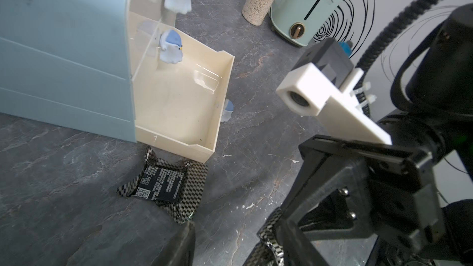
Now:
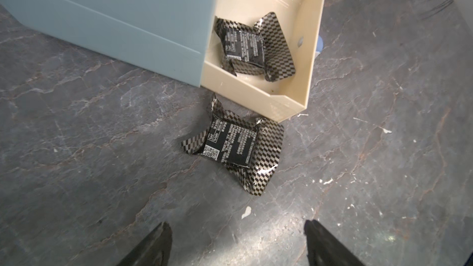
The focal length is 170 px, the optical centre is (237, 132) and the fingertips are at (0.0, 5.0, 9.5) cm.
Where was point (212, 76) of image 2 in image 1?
[144, 134]
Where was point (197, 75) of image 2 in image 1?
[132, 135]
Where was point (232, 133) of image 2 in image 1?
[162, 175]
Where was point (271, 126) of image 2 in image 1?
[197, 167]
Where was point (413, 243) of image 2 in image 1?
[324, 247]
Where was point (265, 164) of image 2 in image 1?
[191, 197]
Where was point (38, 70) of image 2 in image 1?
out of view
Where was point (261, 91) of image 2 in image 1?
[181, 142]
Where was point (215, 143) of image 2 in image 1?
[146, 185]
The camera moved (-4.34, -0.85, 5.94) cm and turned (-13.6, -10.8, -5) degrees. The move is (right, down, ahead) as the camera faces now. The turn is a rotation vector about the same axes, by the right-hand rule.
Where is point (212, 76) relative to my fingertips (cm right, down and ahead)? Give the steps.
In image 1: (144, 134)
Lens distortion: small
Corrected for the turn = (144, 134) rotated by (13.6, 10.8, 5) degrees = (182, 88)
Parallax in x = 182 - 212 = -30 px
Pixels from centre = 182 - 237 = -55 px
Depth = (focal length * move right - pixels from centre * move ahead) / parallax = (170 * (-4.34) - (-55) * 5.94) / (-30) = (-737.8 - (-326.7)) / (-30) = -411.1 / (-30) = 13.7 cm
Right of the camera: about -2.1 cm
Down from the camera: about -4.2 cm
From the fingertips = (right, down, depth) - fingertips = (-2.1, -4.2, 13.7) - (0.0, 5.0, 9.5) = (-2.1, -9.2, 4.2) cm
Between the fingers? no
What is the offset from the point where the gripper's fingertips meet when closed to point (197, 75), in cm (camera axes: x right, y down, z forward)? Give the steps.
In image 1: (132, 135)
Lens distortion: small
Corrected for the turn = (132, 135) rotated by (13.6, 10.8, 5) degrees = (172, 88)
Parallax in x = 172 - 197 = -25 px
Pixels from centre = 172 - 237 = -65 px
Depth = (focal length * move right - pixels from centre * move ahead) / parallax = (170 * (-4.34) - (-65) * 5.94) / (-25) = (-737.8 - (-386.1)) / (-25) = -351.7 / (-25) = 14.1 cm
Right of the camera: about -3.3 cm
Down from the camera: about -4.4 cm
From the fingertips = (right, down, depth) - fingertips = (-3.3, -4.4, 14.1) - (0.0, 5.0, 9.5) = (-3.3, -9.4, 4.6) cm
Between the fingers? no
